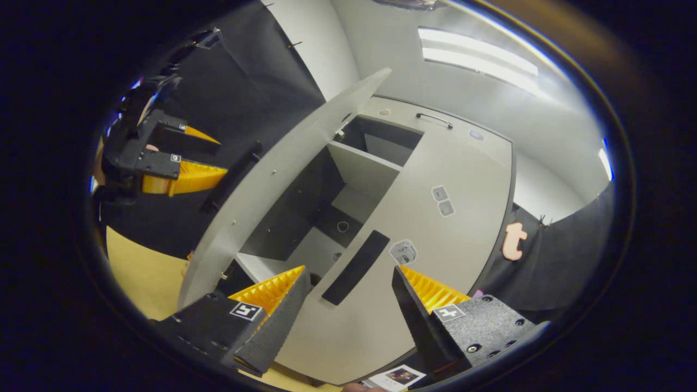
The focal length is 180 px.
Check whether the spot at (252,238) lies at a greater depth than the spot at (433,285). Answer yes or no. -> yes
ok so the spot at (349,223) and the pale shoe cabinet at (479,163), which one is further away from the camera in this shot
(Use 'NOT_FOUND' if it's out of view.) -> spot at (349,223)
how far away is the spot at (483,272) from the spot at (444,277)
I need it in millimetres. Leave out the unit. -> 79
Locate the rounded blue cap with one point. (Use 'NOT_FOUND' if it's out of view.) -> NOT_FOUND
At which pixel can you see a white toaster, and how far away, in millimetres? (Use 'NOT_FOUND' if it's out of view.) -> NOT_FOUND
